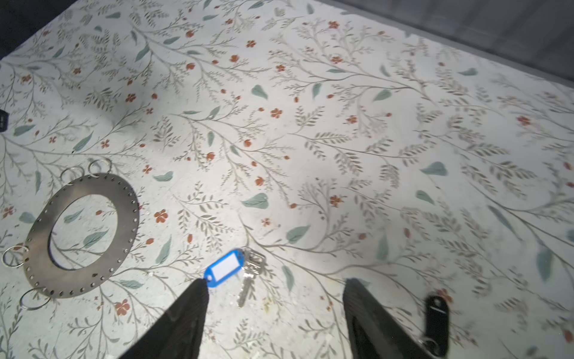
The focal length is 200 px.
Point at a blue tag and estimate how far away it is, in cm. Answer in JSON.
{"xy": [225, 268], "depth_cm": 22.4}
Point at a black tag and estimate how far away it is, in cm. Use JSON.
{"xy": [437, 320], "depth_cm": 19.6}
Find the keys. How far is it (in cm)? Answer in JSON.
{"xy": [247, 281], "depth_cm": 22.1}
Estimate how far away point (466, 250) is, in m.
0.218
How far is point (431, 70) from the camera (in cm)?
30.3
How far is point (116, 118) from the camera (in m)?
0.308
